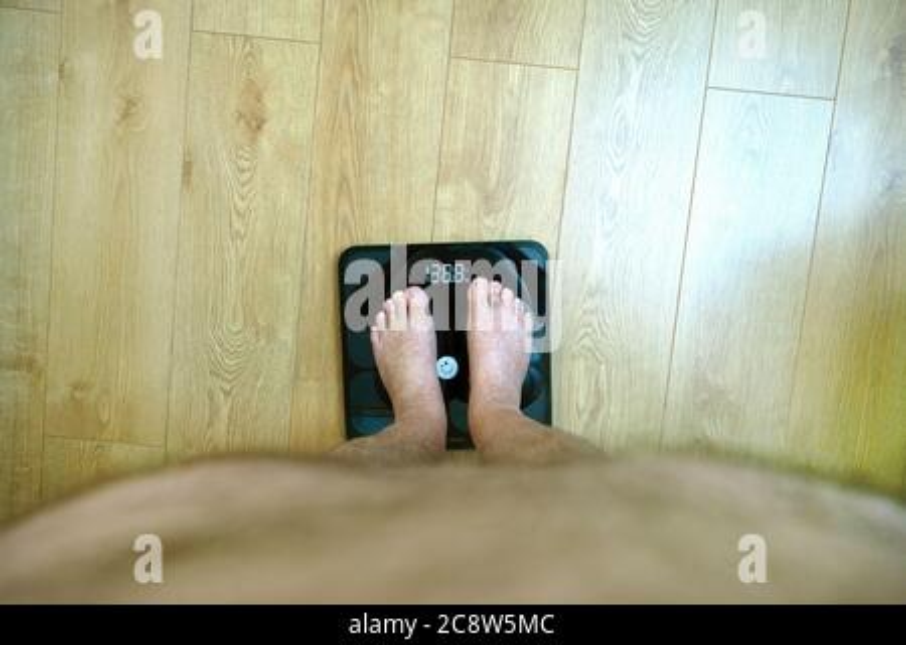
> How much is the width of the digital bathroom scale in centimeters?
about 28 cm
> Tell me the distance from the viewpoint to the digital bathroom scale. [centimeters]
about 142 cm
